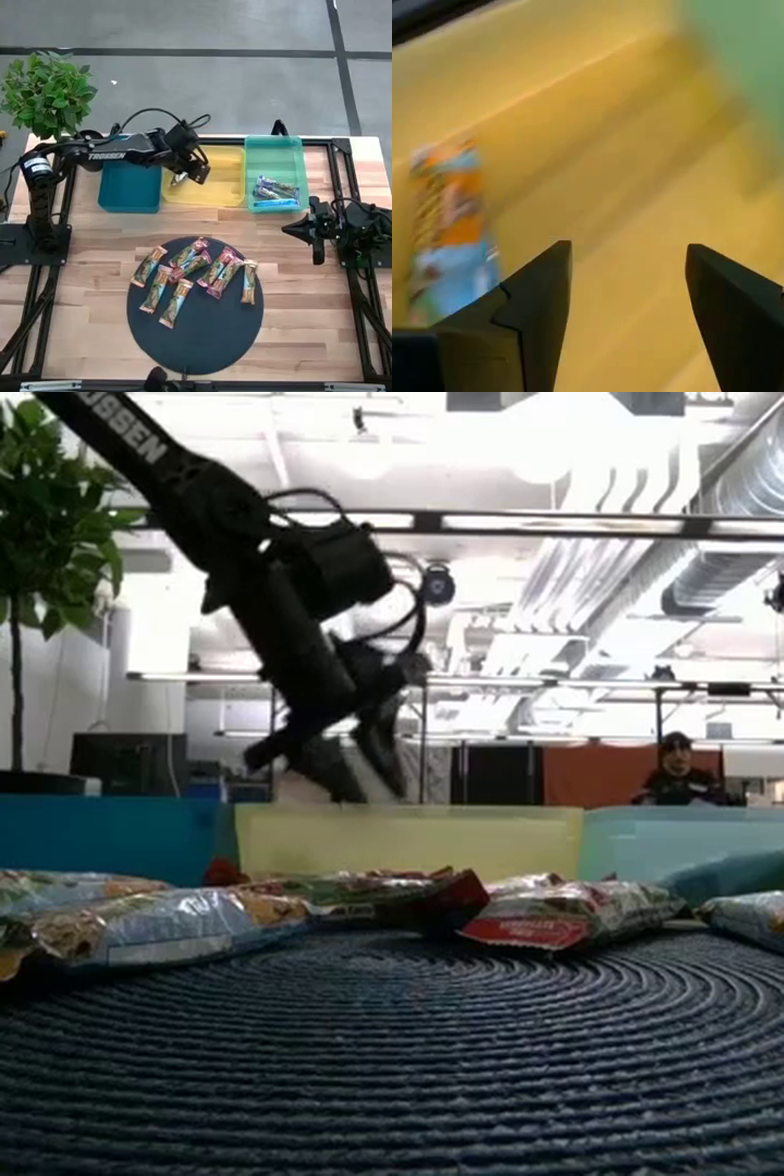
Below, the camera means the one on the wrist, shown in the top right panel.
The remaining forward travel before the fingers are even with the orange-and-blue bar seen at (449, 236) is 0.04 meters.
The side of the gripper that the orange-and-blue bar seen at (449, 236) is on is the left.
